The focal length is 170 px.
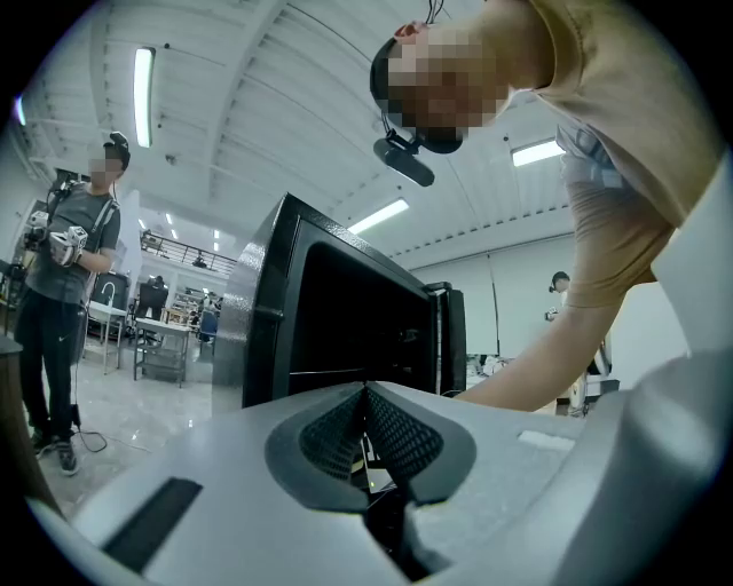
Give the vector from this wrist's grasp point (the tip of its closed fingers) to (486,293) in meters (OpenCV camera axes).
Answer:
(2.221, -0.069, 2.726)

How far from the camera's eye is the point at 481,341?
2.78 meters

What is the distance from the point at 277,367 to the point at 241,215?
12.175ft

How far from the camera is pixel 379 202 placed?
7.778 feet

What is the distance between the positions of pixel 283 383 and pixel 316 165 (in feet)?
7.97

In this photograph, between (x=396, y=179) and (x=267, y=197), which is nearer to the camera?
(x=396, y=179)

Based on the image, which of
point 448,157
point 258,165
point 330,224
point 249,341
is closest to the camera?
point 249,341

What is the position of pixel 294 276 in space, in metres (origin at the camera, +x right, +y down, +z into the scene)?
(-0.058, -0.015, 0.136)

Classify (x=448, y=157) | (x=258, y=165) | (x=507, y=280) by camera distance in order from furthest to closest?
(x=507, y=280), (x=258, y=165), (x=448, y=157)

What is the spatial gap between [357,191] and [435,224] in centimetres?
149.3

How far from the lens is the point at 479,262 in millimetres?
2962

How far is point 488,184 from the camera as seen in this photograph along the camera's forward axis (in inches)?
71.50

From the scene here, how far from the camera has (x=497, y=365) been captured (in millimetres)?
2305

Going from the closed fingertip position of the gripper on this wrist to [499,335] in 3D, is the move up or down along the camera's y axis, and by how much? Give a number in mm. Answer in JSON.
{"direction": "down", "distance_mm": 684}

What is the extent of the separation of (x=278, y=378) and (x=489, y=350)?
355.7 centimetres

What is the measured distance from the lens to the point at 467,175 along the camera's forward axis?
175.4 cm

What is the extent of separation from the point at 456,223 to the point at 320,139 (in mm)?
2468

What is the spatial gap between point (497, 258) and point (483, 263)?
280 mm

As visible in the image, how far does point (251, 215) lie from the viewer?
105.40 inches

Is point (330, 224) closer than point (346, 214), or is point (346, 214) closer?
point (330, 224)

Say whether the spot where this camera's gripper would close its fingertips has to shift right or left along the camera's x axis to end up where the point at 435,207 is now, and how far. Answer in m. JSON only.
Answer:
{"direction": "right", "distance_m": 1.072}

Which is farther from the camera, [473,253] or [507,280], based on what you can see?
[473,253]

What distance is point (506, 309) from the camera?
2.56 m

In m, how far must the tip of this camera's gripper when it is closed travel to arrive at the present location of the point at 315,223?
0.14

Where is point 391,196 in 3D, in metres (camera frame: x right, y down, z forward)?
(0.360, -1.397, 2.254)

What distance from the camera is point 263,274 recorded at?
11.6 centimetres

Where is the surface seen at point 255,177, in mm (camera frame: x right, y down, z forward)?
(-1520, -1619, 1896)
